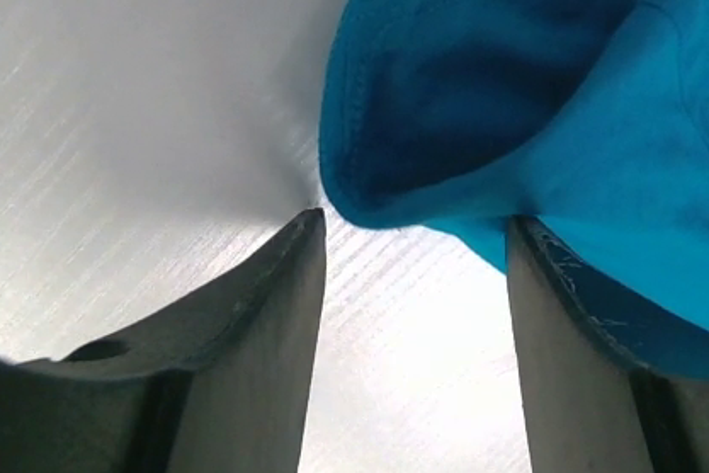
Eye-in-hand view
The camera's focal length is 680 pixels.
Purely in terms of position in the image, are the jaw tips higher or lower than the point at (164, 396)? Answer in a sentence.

The jaw tips are higher in the image.

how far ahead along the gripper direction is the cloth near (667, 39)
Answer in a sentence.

Only counting the approach direction, the cloth near (667, 39) is forward of the fingertip plane by 0.04 metres.

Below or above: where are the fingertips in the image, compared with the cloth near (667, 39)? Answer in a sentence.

The fingertips appear below the cloth near (667, 39) in the image.

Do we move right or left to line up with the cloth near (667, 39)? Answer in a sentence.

Measured against the claw, the cloth near (667, 39) lies right.

